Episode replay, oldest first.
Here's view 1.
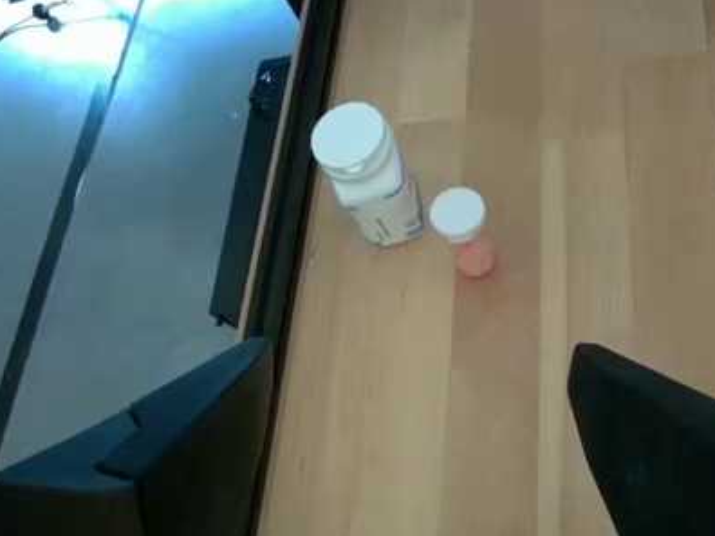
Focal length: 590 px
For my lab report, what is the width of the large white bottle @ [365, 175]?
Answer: 3.8 centimetres
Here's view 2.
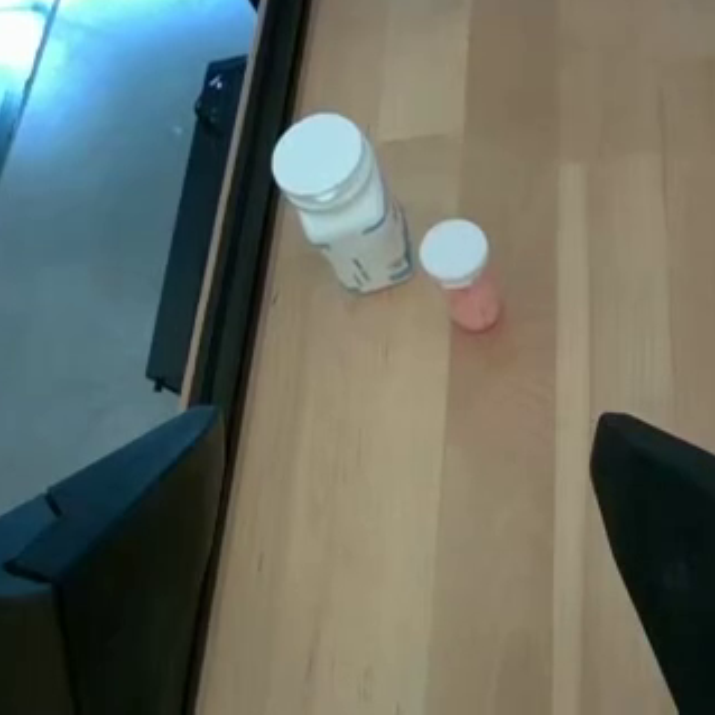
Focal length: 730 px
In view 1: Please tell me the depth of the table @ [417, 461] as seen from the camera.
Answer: 30.3 centimetres
